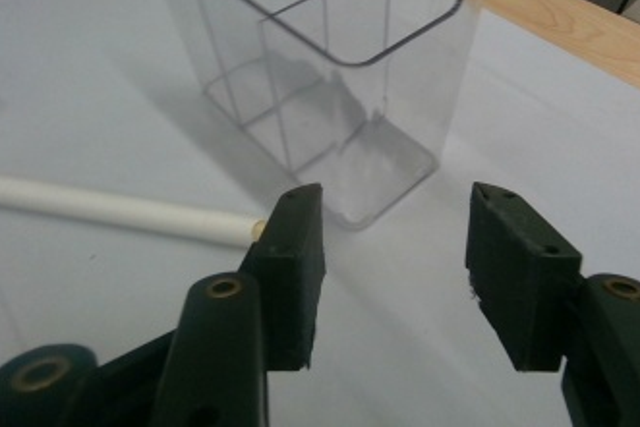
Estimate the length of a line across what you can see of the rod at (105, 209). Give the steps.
Physical size ~ 1.3 cm
Edge pixels: (103, 223), (109, 193)
Size in the image = sqrt((109 - 103)**2 + (223 - 193)**2) = 31 px
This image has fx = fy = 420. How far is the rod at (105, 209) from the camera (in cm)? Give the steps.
Depth = focal length * physical size / size in the image = 420 * 1.3 / 31 = 17.6 cm
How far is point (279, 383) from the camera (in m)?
0.145
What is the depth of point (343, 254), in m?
0.174
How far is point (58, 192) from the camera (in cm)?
17.8
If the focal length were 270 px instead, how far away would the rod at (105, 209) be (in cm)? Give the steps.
Depth = focal length * physical size / size in the image = 270 * 1.3 / 31 = 11.3 cm
